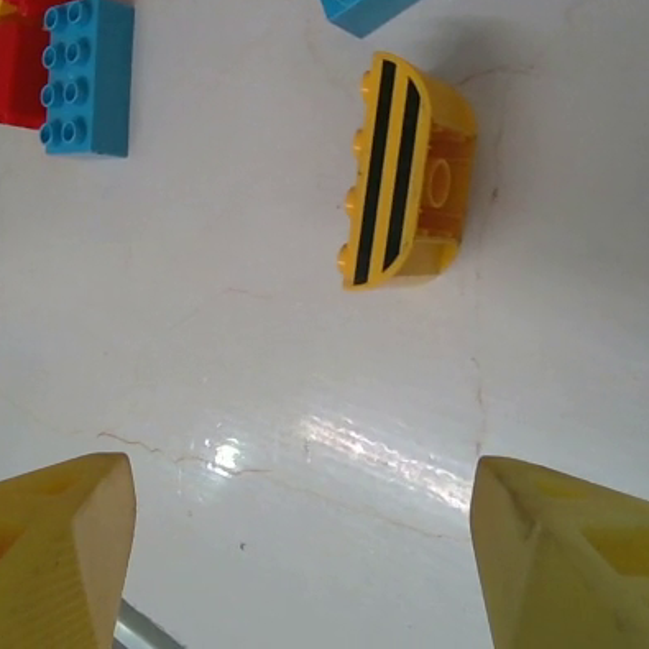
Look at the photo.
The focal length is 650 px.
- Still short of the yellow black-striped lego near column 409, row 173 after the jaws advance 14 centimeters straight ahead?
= no
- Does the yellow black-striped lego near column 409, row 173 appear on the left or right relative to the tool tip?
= right
